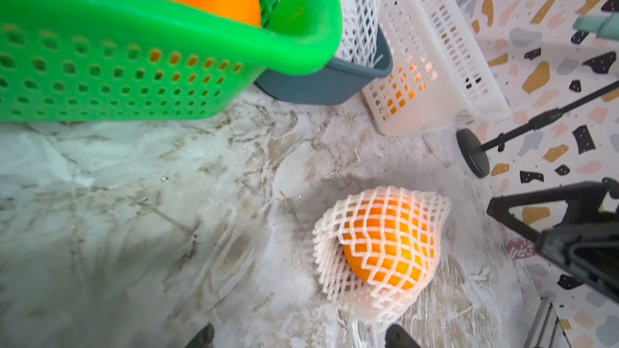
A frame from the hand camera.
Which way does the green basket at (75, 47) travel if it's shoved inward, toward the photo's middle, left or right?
Right
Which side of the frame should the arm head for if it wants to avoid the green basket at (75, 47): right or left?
Right
